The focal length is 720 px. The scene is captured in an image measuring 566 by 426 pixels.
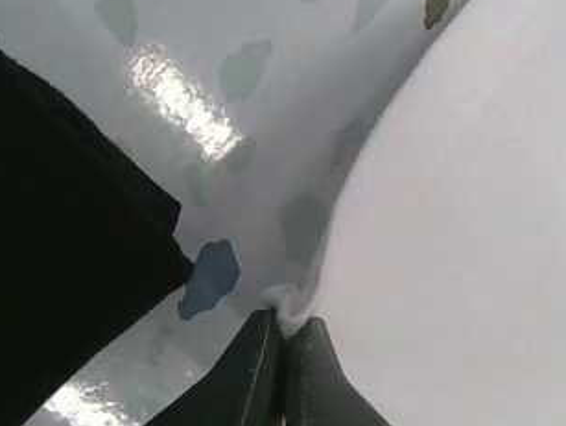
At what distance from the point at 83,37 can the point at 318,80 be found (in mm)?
56

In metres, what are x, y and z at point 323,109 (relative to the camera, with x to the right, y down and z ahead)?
(0.010, -0.026, 0.180)

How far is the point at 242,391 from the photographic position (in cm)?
10.0

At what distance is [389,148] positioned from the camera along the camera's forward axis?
0.613 ft

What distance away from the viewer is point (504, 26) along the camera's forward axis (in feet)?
0.62

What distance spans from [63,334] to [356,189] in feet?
0.27

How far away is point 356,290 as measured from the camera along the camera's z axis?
0.626 ft

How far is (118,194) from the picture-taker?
0.13 metres

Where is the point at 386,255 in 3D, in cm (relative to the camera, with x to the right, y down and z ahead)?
(2.8, 1.1, 19.2)

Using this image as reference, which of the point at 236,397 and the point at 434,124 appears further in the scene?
the point at 434,124

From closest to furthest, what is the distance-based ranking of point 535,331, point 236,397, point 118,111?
point 236,397 < point 118,111 < point 535,331

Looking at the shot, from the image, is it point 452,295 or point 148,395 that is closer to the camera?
point 148,395

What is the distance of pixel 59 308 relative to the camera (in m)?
0.14

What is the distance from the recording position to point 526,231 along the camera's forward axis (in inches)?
8.12

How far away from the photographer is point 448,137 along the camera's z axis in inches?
7.52

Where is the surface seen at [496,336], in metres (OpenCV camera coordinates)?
(0.064, 0.037, 0.210)

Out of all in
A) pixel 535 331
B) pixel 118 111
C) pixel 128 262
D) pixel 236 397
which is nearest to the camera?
pixel 236 397

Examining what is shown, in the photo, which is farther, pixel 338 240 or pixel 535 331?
pixel 535 331

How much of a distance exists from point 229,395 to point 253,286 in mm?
84

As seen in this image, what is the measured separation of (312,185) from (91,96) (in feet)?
0.19

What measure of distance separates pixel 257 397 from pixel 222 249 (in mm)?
82

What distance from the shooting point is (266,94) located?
0.573 ft
